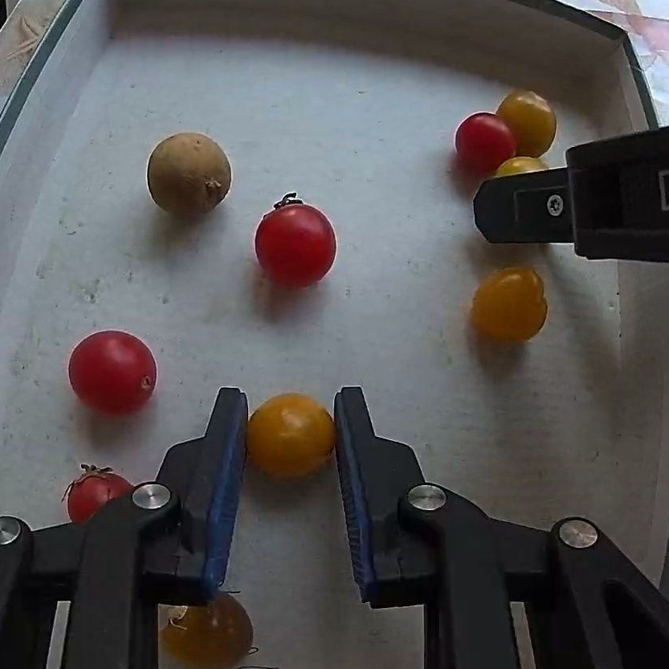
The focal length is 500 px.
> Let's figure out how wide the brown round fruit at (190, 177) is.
About 2.3 cm
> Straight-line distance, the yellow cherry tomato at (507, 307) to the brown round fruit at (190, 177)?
About 9.2 cm
